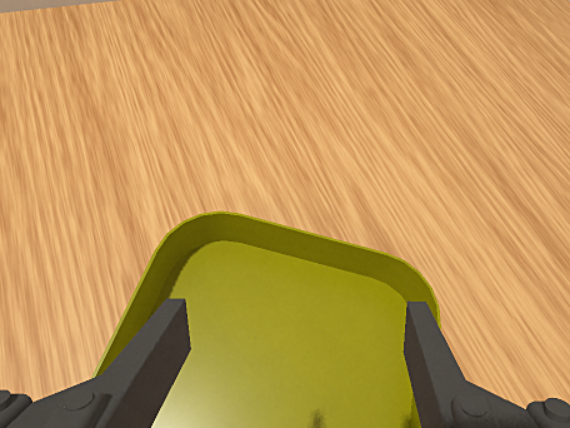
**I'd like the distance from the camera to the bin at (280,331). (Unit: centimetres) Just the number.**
39.8

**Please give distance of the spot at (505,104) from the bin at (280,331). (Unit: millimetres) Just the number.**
459

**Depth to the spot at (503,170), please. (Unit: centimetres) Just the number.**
52.4

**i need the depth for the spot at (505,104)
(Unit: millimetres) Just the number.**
590

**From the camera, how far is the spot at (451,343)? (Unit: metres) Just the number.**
0.404

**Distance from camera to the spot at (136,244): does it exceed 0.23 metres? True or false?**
true

